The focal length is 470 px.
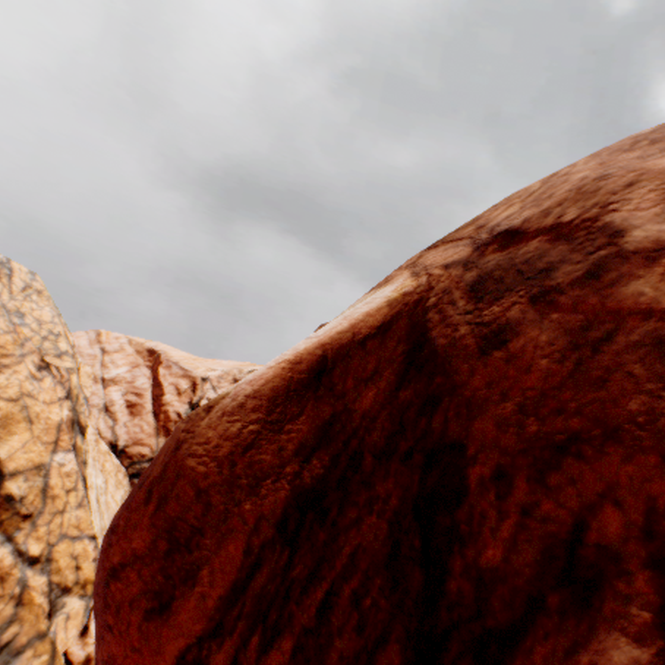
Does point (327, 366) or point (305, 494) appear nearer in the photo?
point (305, 494)

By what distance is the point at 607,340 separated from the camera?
181cm

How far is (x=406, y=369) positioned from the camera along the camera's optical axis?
2611 mm

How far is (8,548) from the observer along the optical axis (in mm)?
18664

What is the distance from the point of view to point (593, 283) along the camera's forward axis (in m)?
1.97

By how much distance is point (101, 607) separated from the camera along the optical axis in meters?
3.50

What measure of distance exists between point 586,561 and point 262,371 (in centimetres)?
221

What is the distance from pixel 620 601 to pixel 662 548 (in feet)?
0.76

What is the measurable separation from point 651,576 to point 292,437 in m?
2.04

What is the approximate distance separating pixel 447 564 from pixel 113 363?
44673 mm

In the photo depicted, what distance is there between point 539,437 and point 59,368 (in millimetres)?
26145

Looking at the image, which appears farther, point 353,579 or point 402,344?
point 402,344

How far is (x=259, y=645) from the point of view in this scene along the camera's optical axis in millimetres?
2509

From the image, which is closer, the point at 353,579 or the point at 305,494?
the point at 353,579

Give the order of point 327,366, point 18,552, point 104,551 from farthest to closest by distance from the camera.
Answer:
point 18,552 > point 104,551 > point 327,366

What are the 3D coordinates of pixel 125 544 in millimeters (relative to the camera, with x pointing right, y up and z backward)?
(-1421, -1473, -3207)

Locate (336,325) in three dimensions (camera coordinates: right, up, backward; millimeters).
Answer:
(35, 28, -3109)

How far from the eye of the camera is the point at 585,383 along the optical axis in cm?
179

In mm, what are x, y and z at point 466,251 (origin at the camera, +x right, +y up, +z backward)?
(826, 481, -2876)

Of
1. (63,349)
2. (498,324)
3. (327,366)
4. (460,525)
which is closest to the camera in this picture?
(460,525)

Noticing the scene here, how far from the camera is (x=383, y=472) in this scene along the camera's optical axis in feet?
8.09

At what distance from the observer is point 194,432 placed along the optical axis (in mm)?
3154

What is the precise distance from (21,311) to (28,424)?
6.68 metres
